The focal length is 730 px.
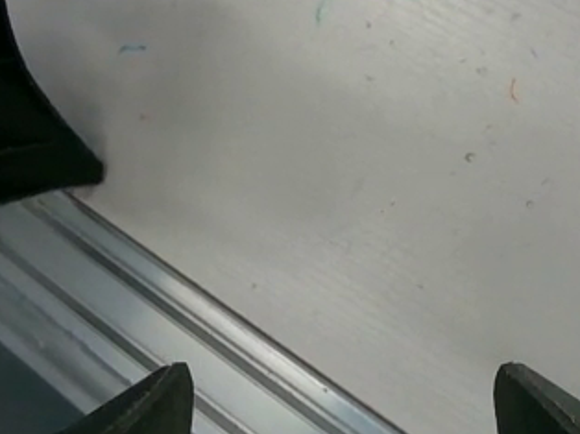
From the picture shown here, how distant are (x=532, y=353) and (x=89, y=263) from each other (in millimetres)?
226

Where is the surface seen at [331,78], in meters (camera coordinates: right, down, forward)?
(0.019, -0.062, 0.331)

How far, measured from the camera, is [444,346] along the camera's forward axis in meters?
0.30

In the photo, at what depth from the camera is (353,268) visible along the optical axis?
1.050ft

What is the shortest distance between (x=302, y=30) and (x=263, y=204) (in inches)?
3.20

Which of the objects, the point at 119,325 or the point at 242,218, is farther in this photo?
the point at 119,325

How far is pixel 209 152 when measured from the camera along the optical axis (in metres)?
0.36

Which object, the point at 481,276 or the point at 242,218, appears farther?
the point at 242,218

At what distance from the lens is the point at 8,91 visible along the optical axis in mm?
315

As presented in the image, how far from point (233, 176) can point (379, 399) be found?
125mm

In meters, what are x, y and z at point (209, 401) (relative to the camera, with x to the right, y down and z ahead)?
(-0.038, 0.088, 0.346)

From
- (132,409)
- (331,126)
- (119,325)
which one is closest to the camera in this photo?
(132,409)

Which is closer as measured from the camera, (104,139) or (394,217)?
(394,217)

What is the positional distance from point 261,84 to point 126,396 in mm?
242

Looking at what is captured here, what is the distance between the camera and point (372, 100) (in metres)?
0.32

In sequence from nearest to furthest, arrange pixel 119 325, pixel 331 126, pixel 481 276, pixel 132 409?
1. pixel 132 409
2. pixel 481 276
3. pixel 331 126
4. pixel 119 325

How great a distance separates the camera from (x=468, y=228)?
0.979 feet

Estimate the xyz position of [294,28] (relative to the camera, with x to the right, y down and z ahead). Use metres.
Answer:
(0.003, -0.086, 0.341)

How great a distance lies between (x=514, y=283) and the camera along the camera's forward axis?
0.29 m

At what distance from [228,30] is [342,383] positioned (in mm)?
175

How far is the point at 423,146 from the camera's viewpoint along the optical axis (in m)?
0.31

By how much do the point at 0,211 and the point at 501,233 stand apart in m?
0.27

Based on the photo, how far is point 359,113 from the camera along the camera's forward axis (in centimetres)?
32.4
